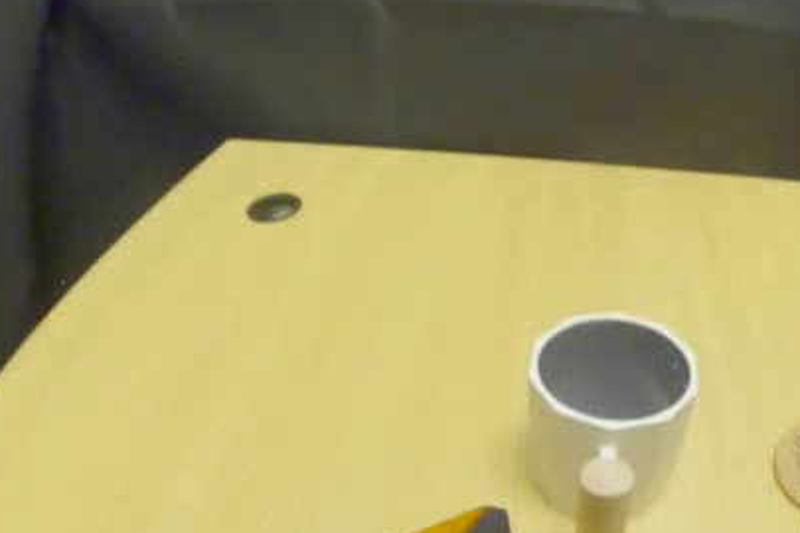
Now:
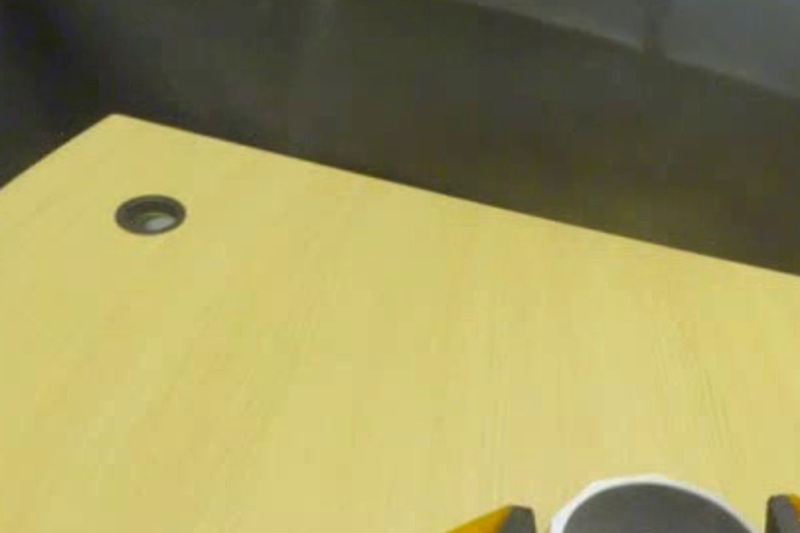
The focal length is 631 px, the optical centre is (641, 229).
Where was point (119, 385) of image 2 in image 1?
[268, 315]
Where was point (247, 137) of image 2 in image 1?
[346, 135]
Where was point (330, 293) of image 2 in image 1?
[424, 236]
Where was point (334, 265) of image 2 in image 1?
[426, 217]
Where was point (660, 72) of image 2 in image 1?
[664, 28]
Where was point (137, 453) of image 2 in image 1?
[283, 354]
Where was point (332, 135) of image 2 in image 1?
[414, 122]
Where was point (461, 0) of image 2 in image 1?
[489, 1]
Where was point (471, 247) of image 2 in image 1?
[534, 191]
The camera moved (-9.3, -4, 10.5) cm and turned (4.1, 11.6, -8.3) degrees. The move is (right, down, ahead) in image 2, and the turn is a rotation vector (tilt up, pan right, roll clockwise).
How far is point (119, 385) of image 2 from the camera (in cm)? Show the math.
Same point in image 1: (268, 315)
Lens distortion: too large to triangulate
Estimated depth ≈ 24.1 cm
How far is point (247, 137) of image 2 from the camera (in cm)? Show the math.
Same point in image 1: (346, 135)
Lens distortion: too large to triangulate
Estimated depth ≈ 51.0 cm
